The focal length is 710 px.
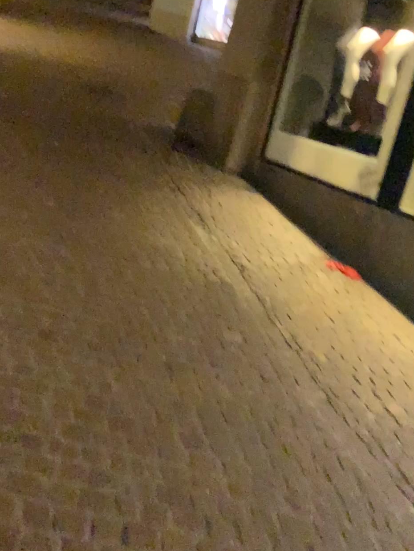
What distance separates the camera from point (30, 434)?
86.5 inches

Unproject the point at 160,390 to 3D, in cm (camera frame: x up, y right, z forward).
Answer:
(-45, -18, 275)

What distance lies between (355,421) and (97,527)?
143 cm

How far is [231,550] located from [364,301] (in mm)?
2693

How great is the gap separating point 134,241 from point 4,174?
1064 millimetres

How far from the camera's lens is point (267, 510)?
2243mm

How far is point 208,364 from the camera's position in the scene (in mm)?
3093

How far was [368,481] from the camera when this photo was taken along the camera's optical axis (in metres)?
2.60

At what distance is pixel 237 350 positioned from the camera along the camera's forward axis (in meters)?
3.31

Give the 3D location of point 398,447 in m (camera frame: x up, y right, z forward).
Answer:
(-0.70, 0.78, 2.90)

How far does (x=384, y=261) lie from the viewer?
186 inches

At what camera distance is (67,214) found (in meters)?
4.34

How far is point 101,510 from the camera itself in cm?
198

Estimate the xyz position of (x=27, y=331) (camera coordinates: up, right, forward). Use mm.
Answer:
(-225, -725, 2834)

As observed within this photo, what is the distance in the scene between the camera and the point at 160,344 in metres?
3.13
